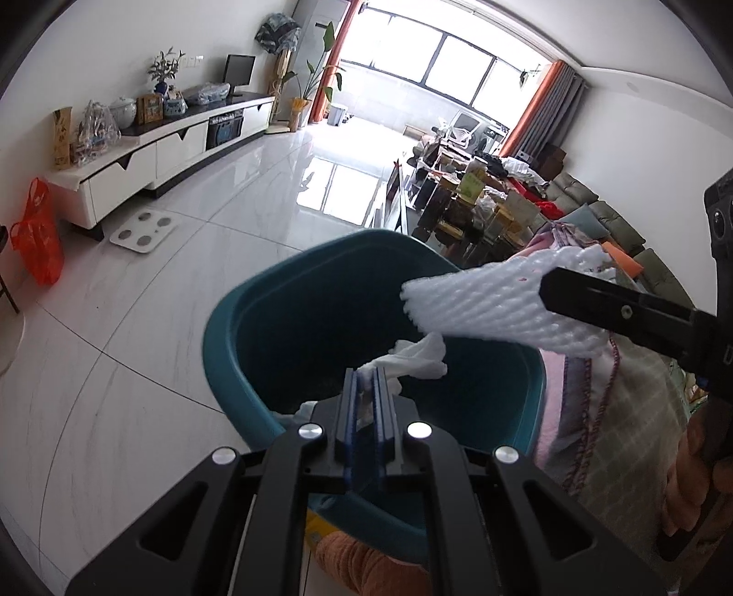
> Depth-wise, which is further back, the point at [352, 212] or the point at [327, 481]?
the point at [352, 212]
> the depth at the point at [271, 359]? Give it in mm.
195 millimeters
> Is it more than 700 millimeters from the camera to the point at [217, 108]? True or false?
true
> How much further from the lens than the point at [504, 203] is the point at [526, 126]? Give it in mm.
1606 millimeters
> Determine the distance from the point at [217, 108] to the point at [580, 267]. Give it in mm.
1990 millimeters
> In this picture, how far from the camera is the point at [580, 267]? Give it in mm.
96 millimeters
